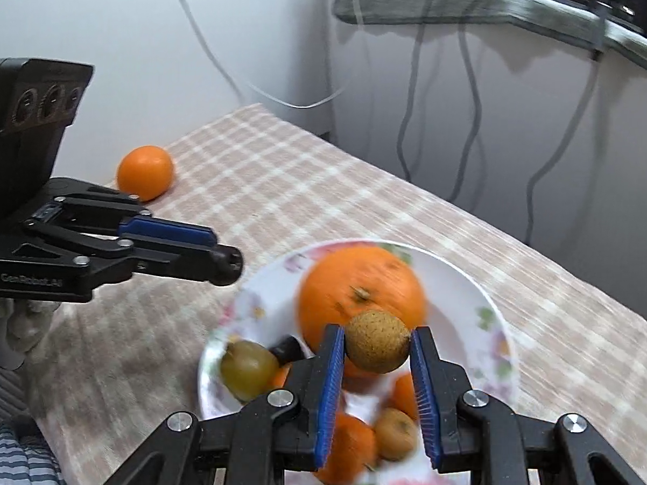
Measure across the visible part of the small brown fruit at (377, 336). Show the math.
True span ≈ 2.5 cm
Edge pixels: (377, 309), (377, 373)
Span in the image = 373 - 309 = 64 px
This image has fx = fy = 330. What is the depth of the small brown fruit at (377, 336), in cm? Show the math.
Distance from the camera = focal length * true span / span in the image = 330 * 2.5 / 64 = 12.9 cm
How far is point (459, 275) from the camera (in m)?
0.206
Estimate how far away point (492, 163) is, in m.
0.442
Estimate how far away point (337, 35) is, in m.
0.488
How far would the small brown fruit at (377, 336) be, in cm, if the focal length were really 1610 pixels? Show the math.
Distance from the camera = focal length * true span / span in the image = 1610 * 2.5 / 64 = 62.9 cm
